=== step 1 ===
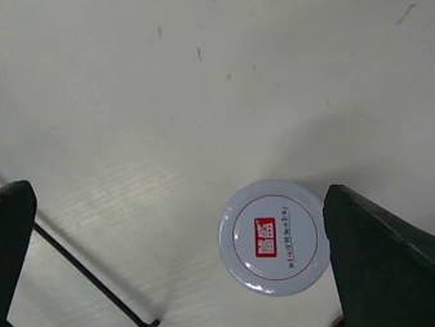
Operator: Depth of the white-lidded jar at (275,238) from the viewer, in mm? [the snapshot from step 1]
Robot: 273 millimeters.
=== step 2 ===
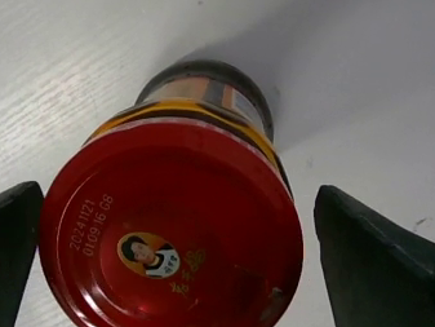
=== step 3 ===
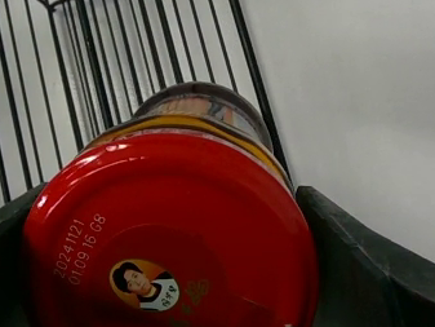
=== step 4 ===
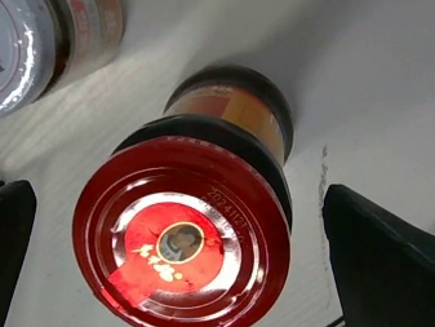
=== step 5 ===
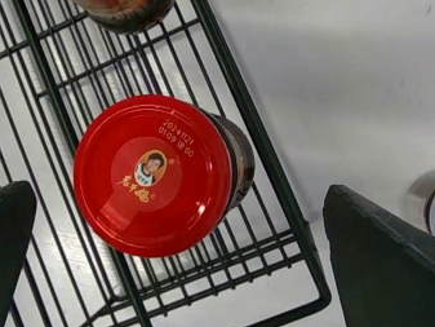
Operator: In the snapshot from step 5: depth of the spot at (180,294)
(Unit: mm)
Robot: 487 millimeters.
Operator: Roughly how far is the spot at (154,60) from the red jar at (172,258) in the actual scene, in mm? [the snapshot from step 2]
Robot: 137 millimeters.
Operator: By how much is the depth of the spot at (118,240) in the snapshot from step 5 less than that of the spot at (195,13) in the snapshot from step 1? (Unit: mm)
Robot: 180 millimeters.
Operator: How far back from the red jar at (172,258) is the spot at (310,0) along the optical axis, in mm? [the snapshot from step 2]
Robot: 101 millimeters.
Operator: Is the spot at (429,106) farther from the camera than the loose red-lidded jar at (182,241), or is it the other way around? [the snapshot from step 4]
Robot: The spot at (429,106).
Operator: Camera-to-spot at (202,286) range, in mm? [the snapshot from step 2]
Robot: 132 millimeters.
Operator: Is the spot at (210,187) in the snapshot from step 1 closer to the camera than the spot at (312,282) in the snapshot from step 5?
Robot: Yep.
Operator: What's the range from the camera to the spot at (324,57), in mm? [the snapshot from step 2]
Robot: 240 millimeters.
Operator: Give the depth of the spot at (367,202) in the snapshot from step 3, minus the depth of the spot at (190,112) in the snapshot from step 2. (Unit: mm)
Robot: 338 millimeters.
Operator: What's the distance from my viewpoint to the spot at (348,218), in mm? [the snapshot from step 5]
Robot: 129 millimeters.
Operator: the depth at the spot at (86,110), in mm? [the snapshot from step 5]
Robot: 488 millimeters.
